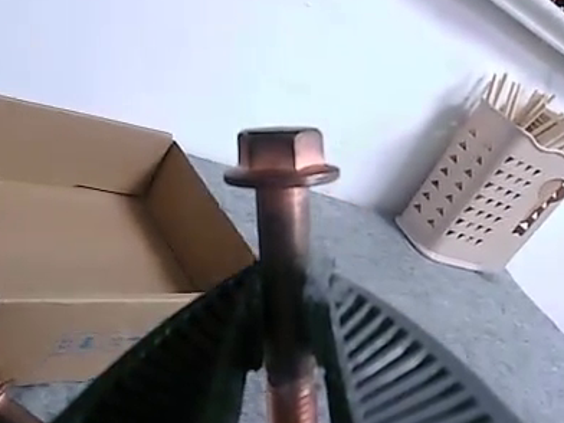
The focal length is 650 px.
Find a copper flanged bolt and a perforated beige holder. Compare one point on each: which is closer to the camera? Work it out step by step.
Copper flanged bolt: at (282, 160), depth ≈ 11.4 cm
Perforated beige holder: at (497, 184), depth ≈ 63.8 cm
Compare the depths: 11.4 < 63.8
Answer: copper flanged bolt
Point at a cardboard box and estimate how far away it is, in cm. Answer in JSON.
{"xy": [65, 229], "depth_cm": 36.4}
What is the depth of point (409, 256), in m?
0.633
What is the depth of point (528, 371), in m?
0.560
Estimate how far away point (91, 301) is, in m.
0.246
